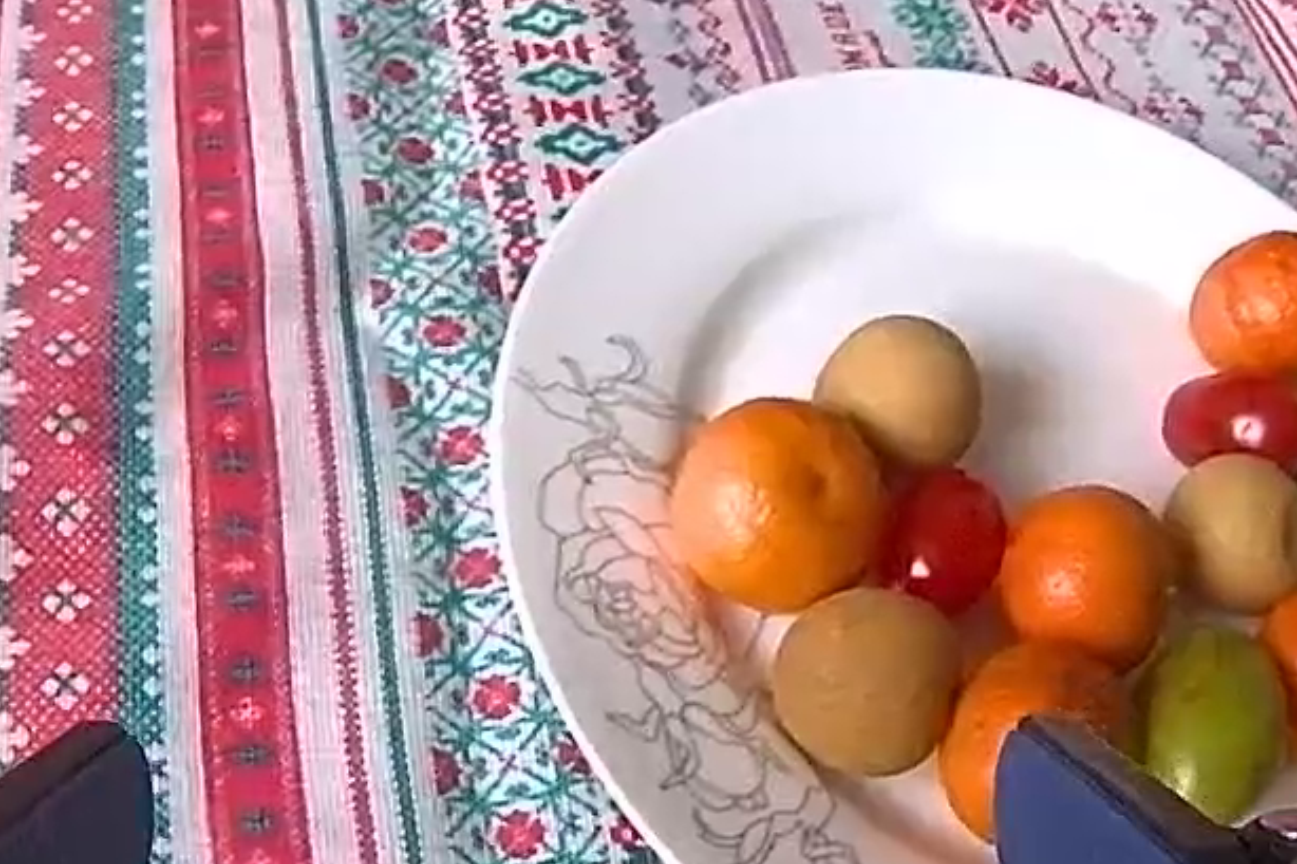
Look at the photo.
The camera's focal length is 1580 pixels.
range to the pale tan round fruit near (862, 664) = 21.8cm
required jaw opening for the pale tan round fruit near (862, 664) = 2.7cm
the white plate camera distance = 31.0cm
